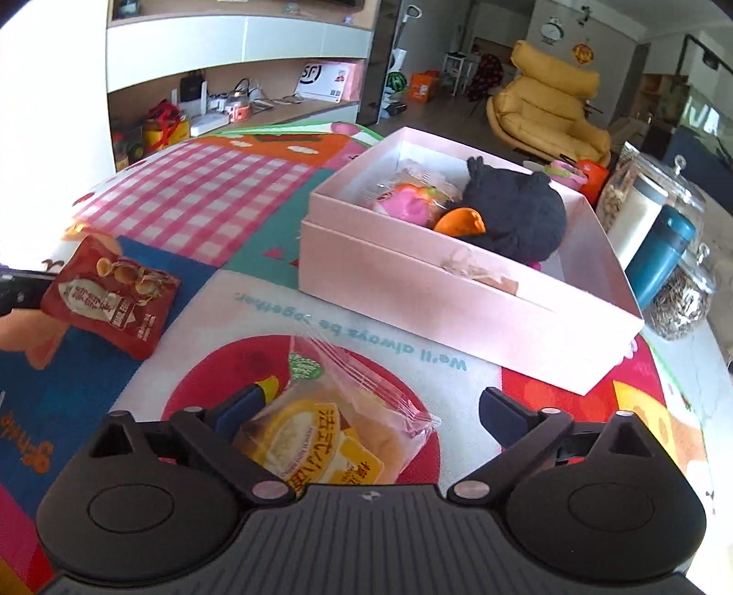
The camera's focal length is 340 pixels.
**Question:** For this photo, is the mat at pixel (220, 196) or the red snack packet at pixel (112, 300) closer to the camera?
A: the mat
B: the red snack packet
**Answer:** B: the red snack packet

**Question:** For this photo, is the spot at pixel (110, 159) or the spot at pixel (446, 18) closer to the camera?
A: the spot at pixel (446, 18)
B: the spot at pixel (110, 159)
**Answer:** B: the spot at pixel (110, 159)

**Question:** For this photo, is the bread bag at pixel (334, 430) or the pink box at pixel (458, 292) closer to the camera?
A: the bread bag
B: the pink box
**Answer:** A: the bread bag

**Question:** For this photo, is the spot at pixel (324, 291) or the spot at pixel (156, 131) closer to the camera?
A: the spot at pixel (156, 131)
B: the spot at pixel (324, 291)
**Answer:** B: the spot at pixel (324, 291)

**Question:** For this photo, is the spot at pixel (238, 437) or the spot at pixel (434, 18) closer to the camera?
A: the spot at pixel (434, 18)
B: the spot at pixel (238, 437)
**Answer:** B: the spot at pixel (238, 437)

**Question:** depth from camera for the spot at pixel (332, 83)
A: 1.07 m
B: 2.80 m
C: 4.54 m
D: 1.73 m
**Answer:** D: 1.73 m

